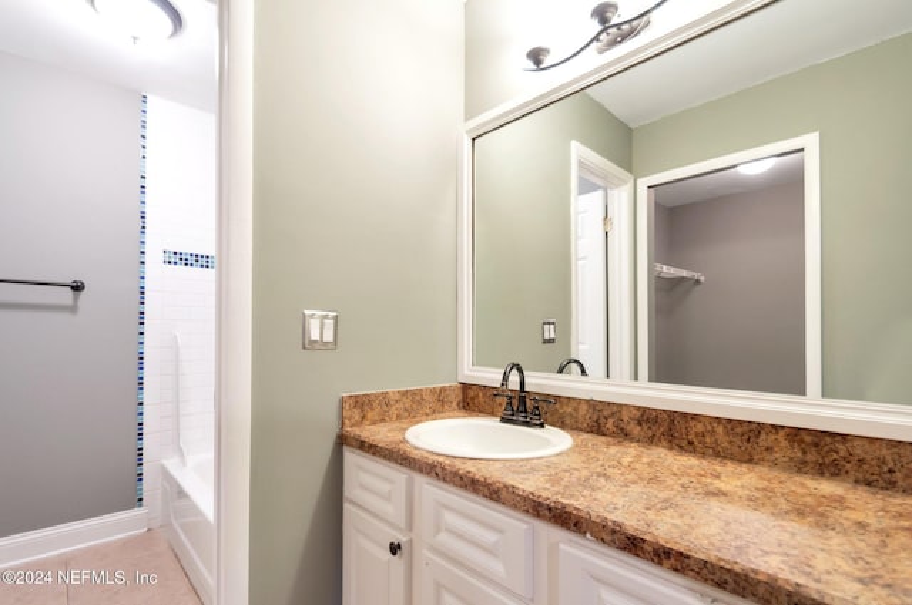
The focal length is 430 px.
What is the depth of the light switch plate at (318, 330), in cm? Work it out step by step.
Edges: (320, 310), (320, 350)
True size ≈ 11.7 cm
Apparent size = 350 - 310 = 40 px
Distance from the camera = focal length * true size / apparent size = 430 * 11.7 / 40 = 125.8 cm
